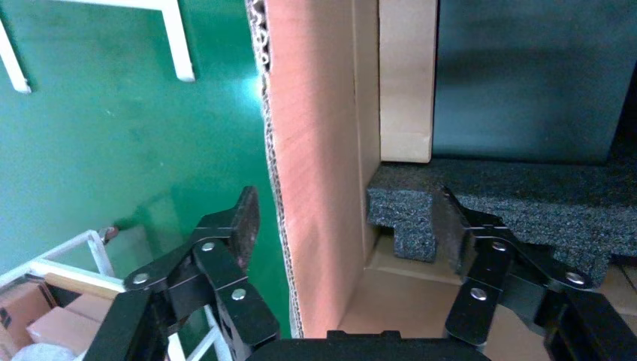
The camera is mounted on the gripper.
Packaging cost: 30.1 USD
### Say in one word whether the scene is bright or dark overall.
Bright

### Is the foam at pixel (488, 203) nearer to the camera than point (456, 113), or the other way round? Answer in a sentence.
Of the foam at pixel (488, 203) and point (456, 113), the one nearer the lens is the foam at pixel (488, 203).

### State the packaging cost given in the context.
30.1 USD

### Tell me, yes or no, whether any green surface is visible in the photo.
Yes, there is.

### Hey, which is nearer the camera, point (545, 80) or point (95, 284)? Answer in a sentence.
Of point (545, 80) and point (95, 284), the camera is closer to point (545, 80).

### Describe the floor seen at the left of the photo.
The floor is green and slightly shiny.

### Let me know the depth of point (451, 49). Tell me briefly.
Point (451, 49) sits 31.5 cm from the camera.

